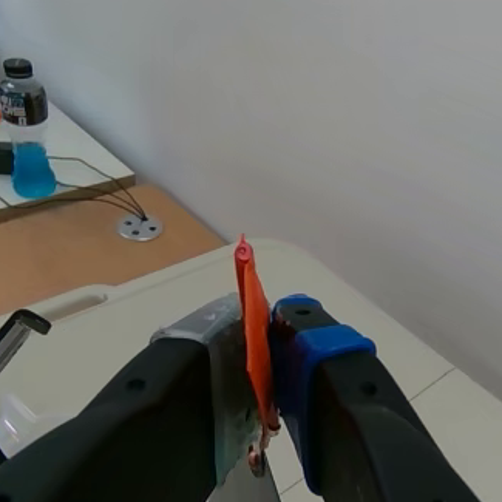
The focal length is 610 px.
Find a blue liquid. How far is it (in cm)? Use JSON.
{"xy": [33, 176], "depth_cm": 102.1}
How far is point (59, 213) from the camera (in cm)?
101.9
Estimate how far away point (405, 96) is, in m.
0.689
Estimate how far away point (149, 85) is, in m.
1.032
